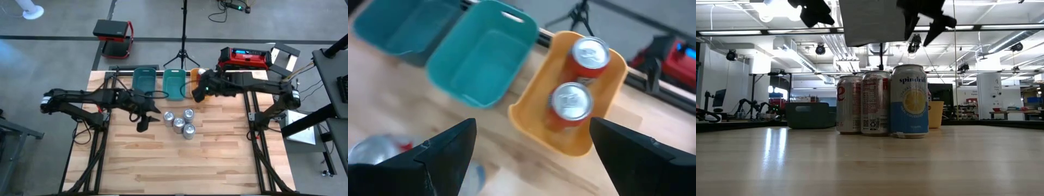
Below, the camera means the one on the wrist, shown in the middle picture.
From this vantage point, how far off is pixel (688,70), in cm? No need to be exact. 86 cm.
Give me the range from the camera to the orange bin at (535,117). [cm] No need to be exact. 36 cm.
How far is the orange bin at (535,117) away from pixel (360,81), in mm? 400 mm.
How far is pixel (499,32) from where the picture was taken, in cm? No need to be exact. 41 cm.
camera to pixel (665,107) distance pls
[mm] 361 mm.
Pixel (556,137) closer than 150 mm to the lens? No.
